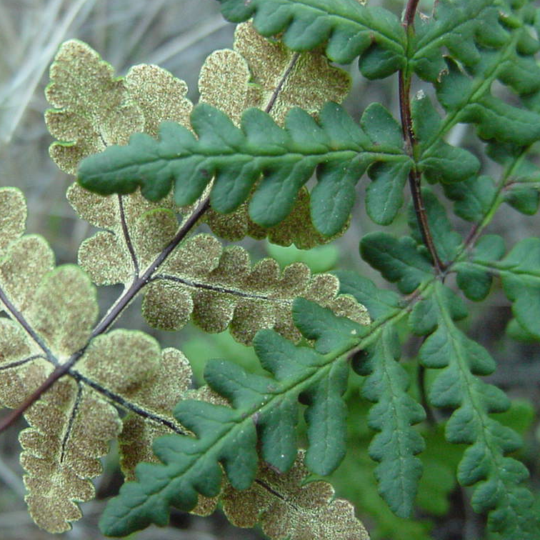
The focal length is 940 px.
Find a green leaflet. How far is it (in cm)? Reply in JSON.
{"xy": [251, 161], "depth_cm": 10.0}
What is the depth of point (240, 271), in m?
0.109
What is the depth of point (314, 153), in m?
0.103
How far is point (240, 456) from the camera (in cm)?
9.8
